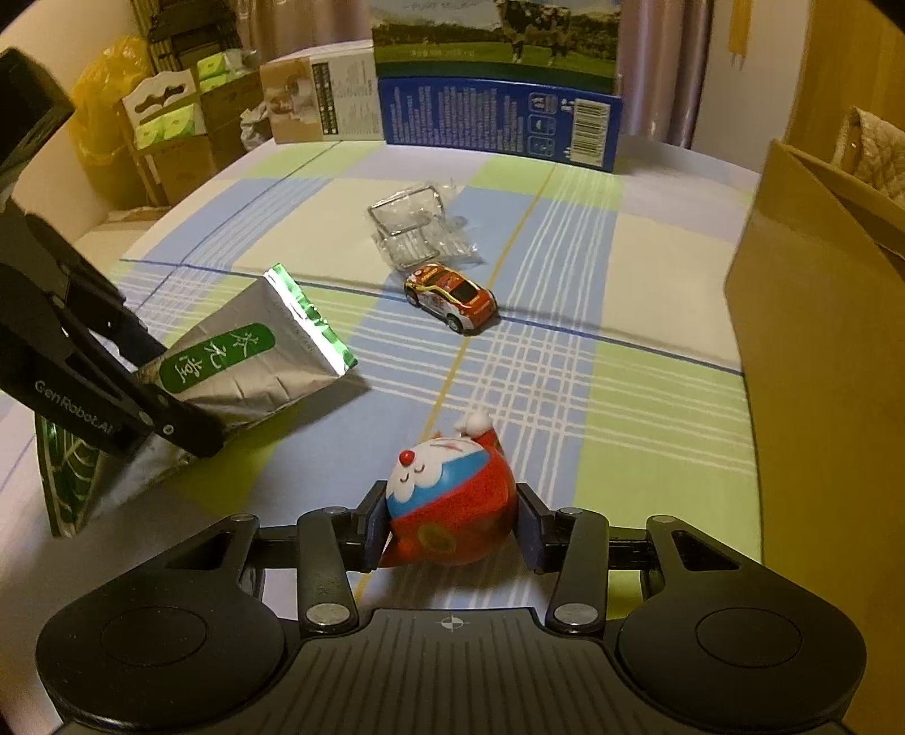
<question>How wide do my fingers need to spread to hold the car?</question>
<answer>2.9 centimeters</answer>
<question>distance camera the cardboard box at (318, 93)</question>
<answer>43.2 centimeters</answer>
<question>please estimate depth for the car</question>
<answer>25.2 centimeters</answer>
